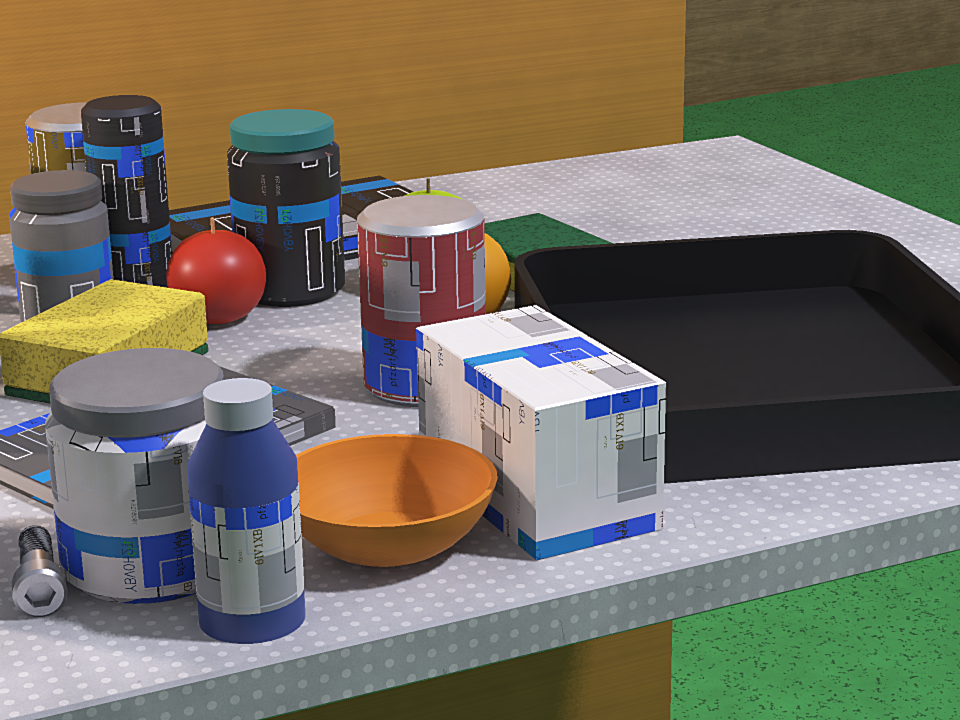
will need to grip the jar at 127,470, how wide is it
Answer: 2.6 inches
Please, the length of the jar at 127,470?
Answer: 4.8 inches
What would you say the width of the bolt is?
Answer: 0.8 inches
